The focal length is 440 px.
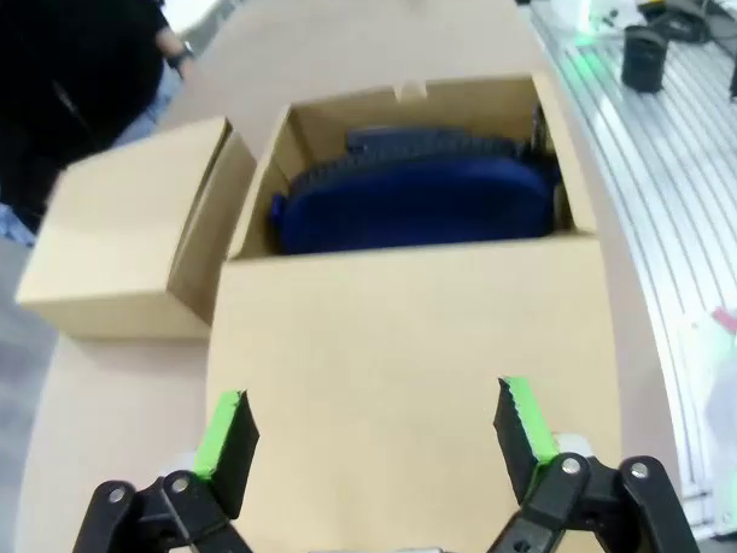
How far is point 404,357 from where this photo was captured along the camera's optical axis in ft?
0.760

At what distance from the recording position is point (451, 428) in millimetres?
211

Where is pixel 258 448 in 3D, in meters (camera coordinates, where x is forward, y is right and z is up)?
(0.234, -0.063, -0.099)

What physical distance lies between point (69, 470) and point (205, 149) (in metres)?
0.335

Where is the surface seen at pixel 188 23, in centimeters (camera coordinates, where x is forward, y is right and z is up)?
(104.2, -51.8, 73.1)

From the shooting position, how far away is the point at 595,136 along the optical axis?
565 millimetres

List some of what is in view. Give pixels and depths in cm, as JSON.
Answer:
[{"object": "navy pouch", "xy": [416, 200], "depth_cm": 29.6}]

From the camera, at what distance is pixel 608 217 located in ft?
1.068

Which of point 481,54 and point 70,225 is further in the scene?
point 481,54

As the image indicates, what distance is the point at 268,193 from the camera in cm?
33.1

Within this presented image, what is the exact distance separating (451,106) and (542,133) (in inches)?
3.96

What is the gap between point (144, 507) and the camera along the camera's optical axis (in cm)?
8.4

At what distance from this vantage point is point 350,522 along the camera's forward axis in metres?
0.204

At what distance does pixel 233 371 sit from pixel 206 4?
1320mm

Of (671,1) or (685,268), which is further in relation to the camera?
(671,1)

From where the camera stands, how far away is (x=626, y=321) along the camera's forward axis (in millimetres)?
276

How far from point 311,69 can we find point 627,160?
47.0 cm
